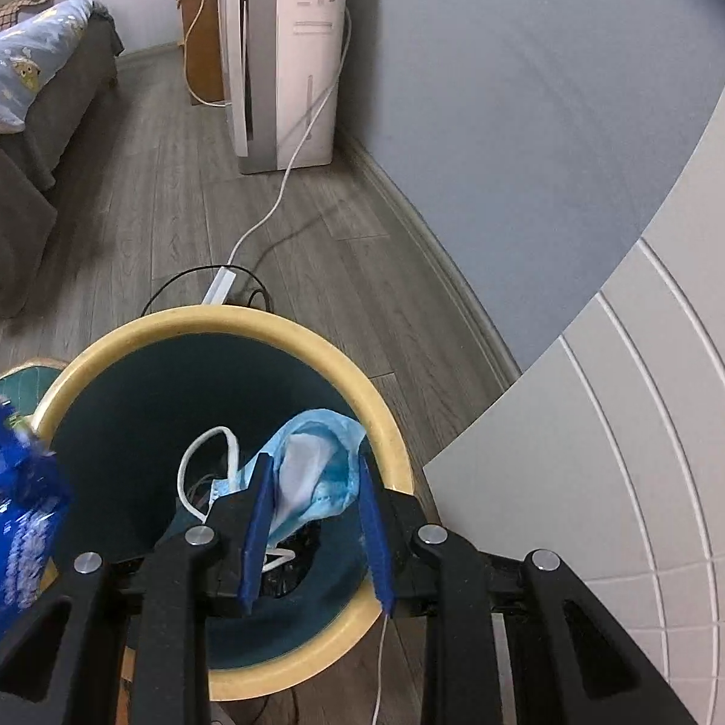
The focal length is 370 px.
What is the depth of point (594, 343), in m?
0.176
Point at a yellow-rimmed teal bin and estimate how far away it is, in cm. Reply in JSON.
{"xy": [121, 415], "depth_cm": 27.3}
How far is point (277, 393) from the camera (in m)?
0.306
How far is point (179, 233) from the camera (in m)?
0.691
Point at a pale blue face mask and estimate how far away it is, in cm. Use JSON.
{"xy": [312, 451], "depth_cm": 10.8}
